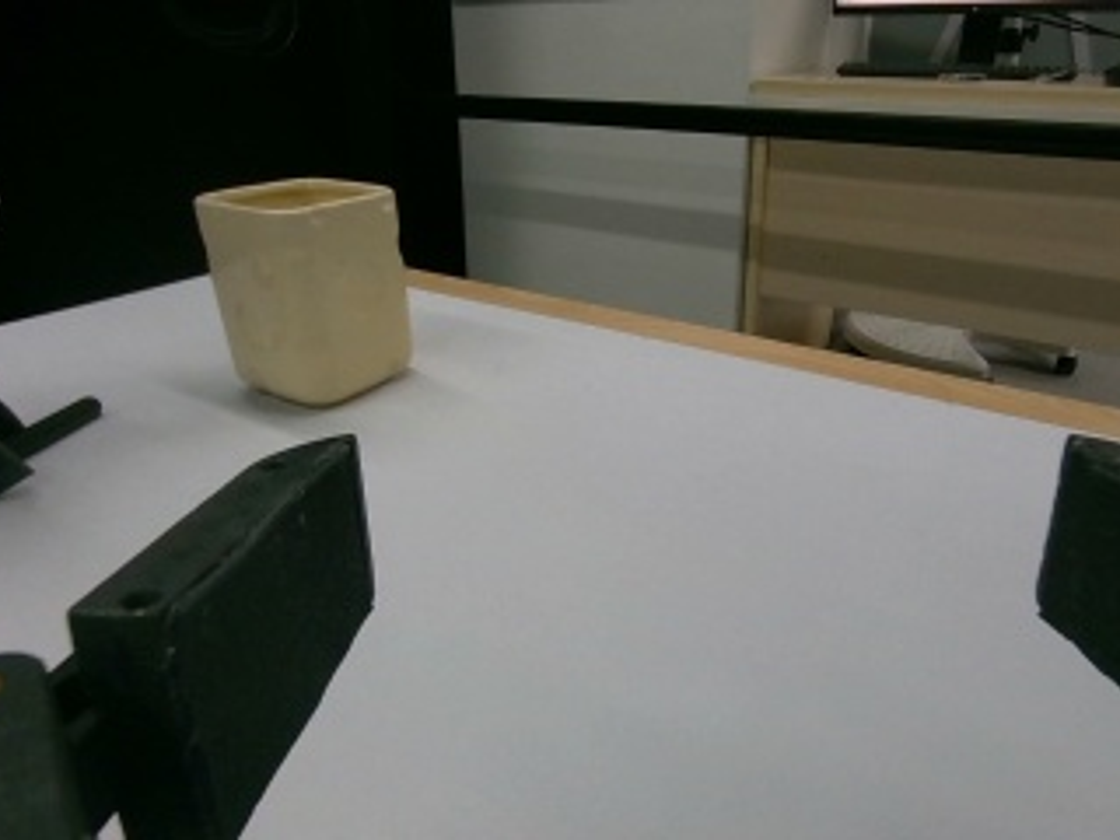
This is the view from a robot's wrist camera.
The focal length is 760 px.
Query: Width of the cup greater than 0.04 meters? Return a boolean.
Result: true
